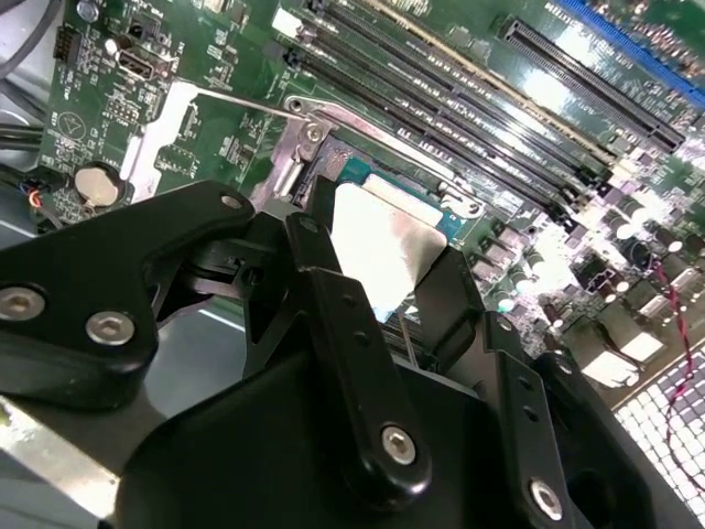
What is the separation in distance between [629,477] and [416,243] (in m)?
0.090

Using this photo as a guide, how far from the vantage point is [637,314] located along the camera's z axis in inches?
8.57

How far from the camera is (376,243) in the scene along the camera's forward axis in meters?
0.154

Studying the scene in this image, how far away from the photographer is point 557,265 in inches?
8.77

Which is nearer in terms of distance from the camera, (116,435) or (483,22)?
(116,435)

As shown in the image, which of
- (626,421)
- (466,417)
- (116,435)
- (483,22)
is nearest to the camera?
(116,435)

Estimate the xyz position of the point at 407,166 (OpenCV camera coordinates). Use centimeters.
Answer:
(2.5, -4.2, 19.7)

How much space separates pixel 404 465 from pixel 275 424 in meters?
0.020

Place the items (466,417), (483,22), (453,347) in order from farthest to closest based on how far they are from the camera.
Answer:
(483,22) > (453,347) > (466,417)

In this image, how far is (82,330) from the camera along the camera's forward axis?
0.200ft

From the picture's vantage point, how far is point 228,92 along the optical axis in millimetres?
182

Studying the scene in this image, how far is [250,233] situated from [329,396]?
0.175 ft

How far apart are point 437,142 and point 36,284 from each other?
162 millimetres

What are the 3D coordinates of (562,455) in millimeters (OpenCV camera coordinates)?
(50, 46, 102)

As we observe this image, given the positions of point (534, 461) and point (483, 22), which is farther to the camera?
point (483, 22)

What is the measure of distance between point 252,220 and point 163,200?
0.025m

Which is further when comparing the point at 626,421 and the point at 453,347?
the point at 626,421

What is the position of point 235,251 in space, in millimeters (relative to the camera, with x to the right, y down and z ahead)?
(-28, -2, 104)

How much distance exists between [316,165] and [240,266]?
0.326 ft

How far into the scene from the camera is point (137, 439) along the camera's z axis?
0.061 meters

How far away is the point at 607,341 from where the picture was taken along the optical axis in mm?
222

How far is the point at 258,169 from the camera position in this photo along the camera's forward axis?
0.203 metres

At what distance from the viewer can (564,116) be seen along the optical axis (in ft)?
0.603
